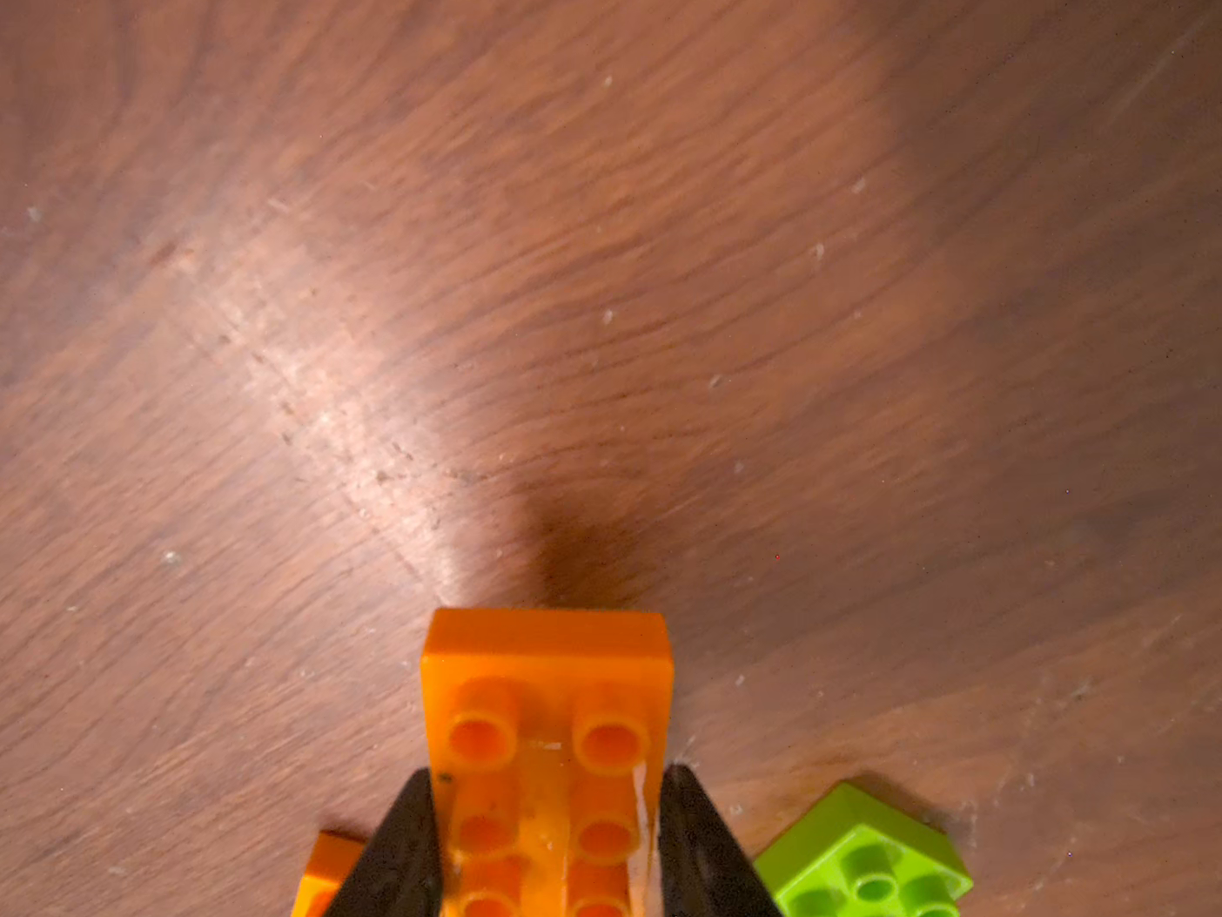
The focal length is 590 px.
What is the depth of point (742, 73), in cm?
7.5
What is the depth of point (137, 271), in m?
0.087
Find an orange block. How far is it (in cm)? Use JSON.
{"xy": [547, 689], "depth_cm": 8.1}
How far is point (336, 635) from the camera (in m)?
0.111
